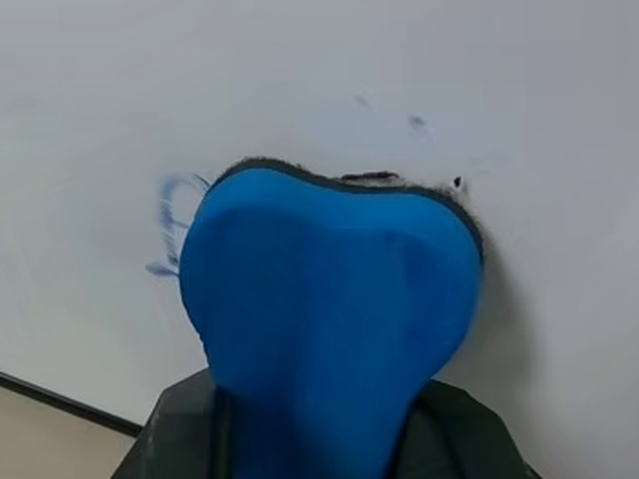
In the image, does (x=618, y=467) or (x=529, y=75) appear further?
(x=618, y=467)

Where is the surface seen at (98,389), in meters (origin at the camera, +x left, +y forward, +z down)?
(0.040, 0.125, 0.027)

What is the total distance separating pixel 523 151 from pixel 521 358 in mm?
28

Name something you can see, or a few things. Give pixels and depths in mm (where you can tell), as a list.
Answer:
- blue eraser (333, 307): 80 mm
- drawings (175, 220)

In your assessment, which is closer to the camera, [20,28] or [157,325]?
[20,28]

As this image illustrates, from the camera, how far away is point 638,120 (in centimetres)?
7.6

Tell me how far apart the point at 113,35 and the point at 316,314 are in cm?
4.1

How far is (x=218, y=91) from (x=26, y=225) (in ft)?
0.134

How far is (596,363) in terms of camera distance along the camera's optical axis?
0.305ft

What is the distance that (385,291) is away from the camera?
7.8cm

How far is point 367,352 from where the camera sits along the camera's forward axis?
0.081m

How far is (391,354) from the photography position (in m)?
0.081

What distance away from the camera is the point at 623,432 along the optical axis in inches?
3.84

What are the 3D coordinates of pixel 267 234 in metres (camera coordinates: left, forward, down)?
(0.006, 0.078, 0.000)

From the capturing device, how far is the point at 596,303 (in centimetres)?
8.8

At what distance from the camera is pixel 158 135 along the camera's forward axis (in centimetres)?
9.2
